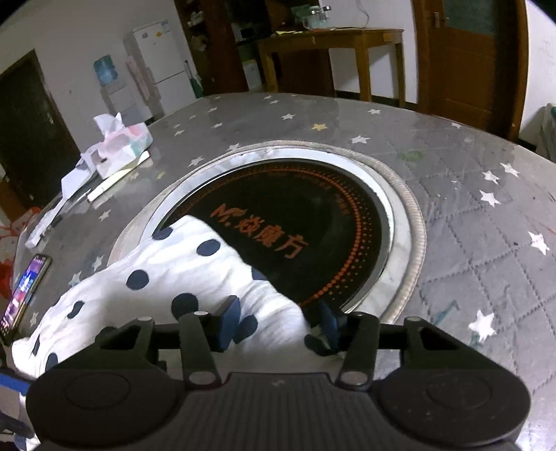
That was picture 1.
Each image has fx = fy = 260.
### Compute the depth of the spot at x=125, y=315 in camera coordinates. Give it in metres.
0.136m

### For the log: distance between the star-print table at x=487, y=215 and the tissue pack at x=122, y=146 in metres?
0.516m

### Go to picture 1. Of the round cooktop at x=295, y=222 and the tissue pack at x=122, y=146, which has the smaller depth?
The round cooktop

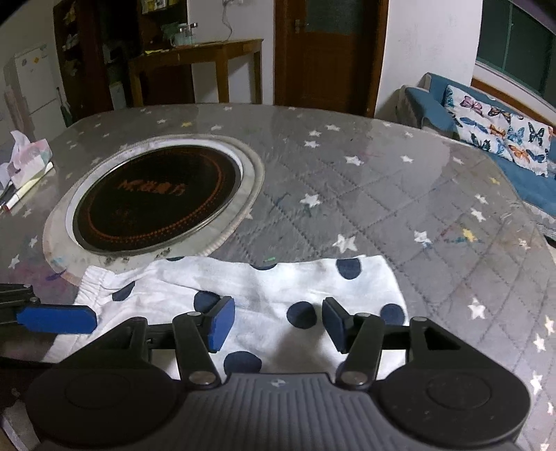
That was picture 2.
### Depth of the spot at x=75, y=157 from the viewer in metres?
0.390m

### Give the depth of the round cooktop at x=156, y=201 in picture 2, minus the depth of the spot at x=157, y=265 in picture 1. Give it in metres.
0.122m

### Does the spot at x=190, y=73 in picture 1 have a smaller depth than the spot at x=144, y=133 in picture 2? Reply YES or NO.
NO

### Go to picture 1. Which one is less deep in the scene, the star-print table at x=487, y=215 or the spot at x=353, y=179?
The star-print table at x=487, y=215

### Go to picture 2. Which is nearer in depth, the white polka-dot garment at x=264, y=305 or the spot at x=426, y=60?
The white polka-dot garment at x=264, y=305

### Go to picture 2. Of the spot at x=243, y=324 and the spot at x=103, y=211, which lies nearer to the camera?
The spot at x=243, y=324

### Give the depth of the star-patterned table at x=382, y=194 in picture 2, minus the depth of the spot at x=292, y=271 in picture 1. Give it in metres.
0.093m

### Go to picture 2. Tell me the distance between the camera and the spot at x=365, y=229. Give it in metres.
0.245m

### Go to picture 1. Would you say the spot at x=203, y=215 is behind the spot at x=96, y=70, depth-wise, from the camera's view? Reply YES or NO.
NO

